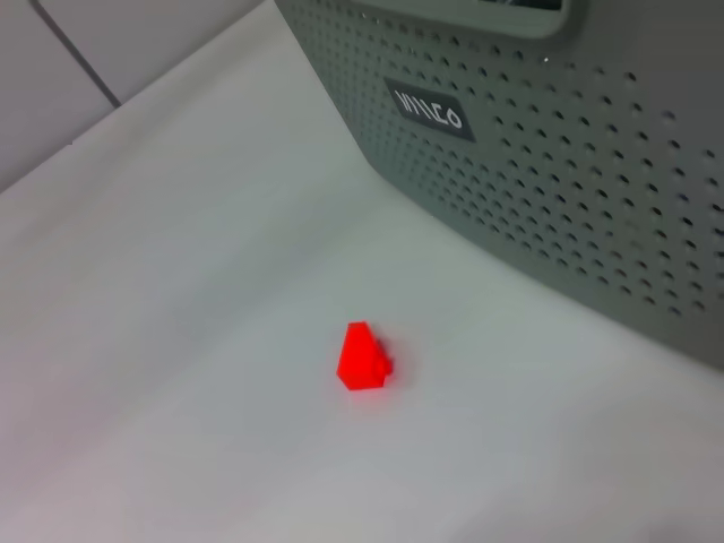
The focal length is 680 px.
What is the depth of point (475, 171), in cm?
28.5
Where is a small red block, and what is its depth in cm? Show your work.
Position in the image: (363, 368)
Endpoints: (364, 322), (364, 388)
Apparent span = 388 - 322 = 66 px
True span ≈ 3.2 cm
Depth = focal length * true span / apparent span = 680 * 3.2 / 66 = 33.0 cm
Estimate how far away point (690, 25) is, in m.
0.15
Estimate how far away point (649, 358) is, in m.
0.28
